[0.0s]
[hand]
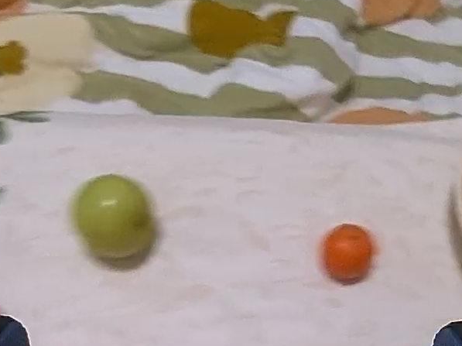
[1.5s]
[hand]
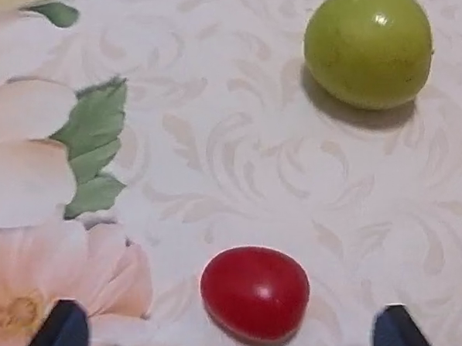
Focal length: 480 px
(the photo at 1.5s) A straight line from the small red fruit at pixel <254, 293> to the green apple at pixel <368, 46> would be 10.1 cm long.
